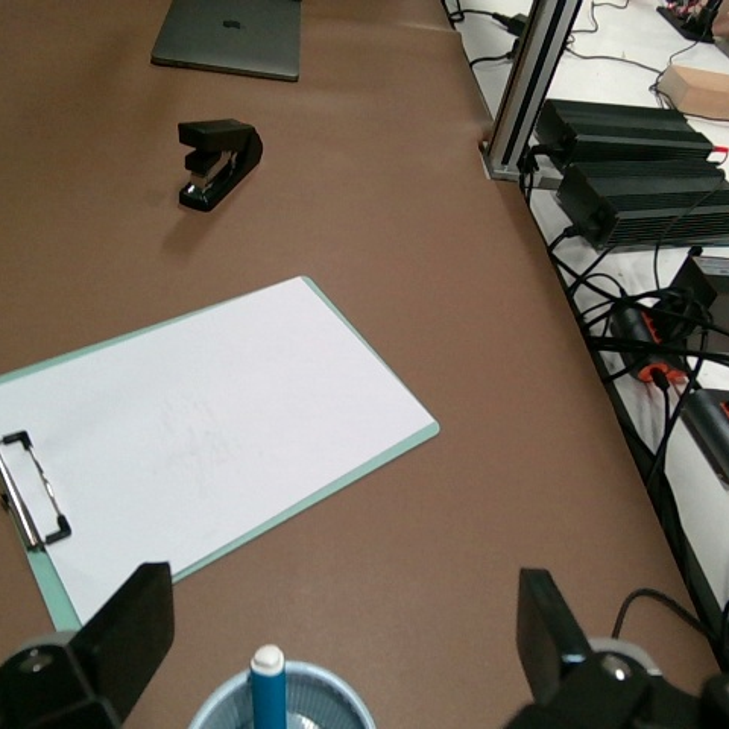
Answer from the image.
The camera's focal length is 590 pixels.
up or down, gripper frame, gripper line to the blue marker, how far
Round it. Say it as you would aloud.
four inches down
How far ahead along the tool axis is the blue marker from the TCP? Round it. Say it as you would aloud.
three inches
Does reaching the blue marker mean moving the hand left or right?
left
